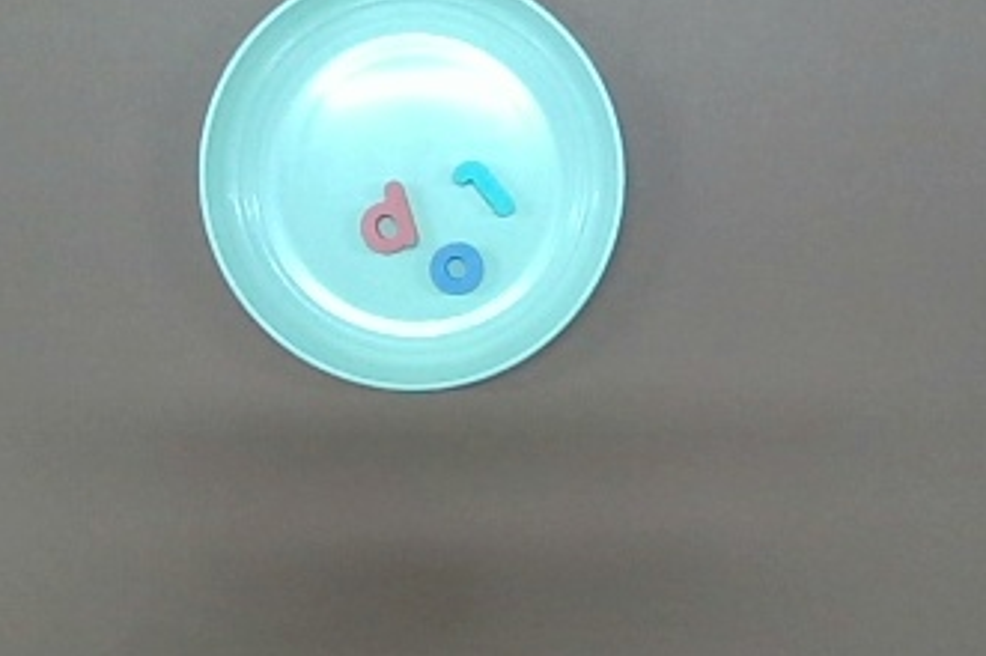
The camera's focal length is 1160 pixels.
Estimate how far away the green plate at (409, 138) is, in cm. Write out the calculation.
Real span ≈ 19.6 cm
Opposite edges: (260, 25), (561, 326)
Apparent span = √((561 - 260)² + (326 - 25)²) = 426 px
Depth = focal length × real span / apparent span = 1160 × 19.6 / 426 = 53.4 cm
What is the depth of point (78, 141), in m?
0.56
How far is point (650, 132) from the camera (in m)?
0.56
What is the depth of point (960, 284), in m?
0.56
